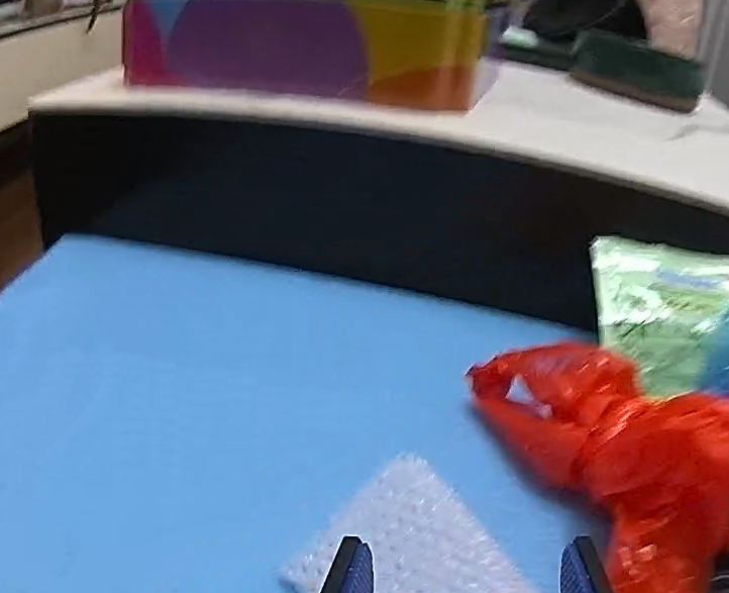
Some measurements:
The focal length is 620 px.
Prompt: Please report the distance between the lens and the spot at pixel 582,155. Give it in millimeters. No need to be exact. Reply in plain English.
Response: About 322 mm.

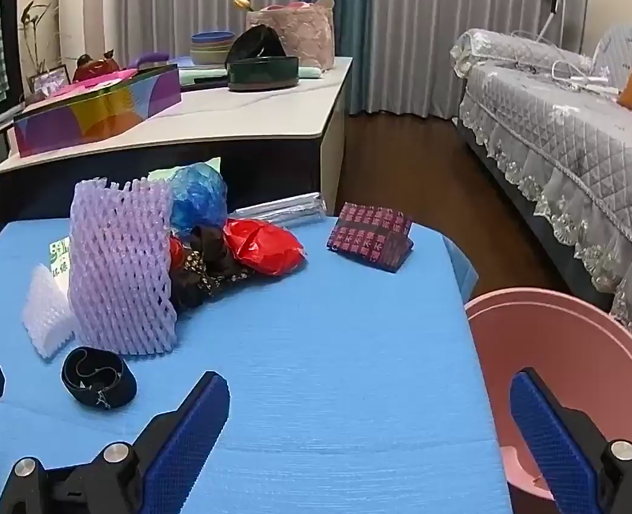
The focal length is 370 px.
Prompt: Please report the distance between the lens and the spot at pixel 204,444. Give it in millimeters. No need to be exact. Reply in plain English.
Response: About 90 mm.

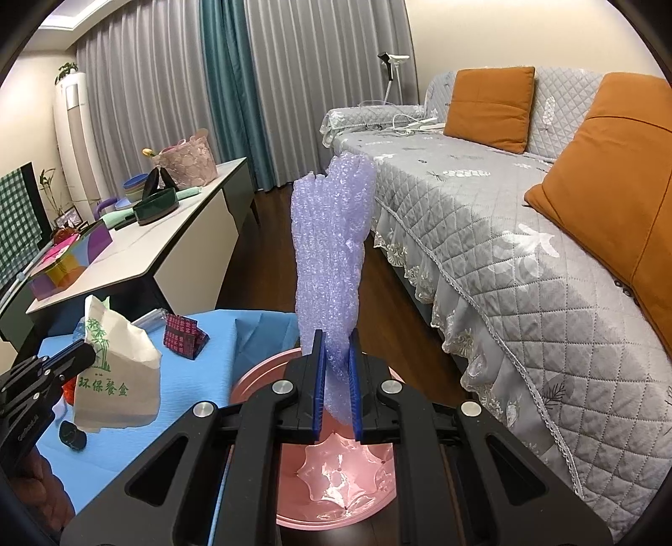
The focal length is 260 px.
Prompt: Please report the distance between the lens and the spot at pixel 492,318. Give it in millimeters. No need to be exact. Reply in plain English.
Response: About 319 mm.

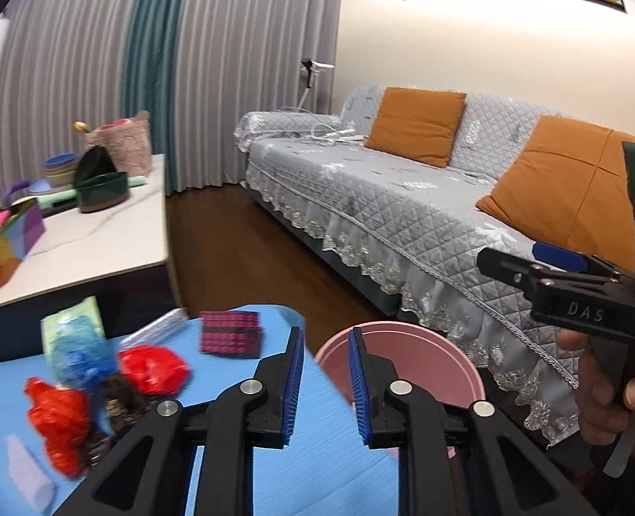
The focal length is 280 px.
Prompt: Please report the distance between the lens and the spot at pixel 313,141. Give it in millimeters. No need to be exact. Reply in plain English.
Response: About 1488 mm.

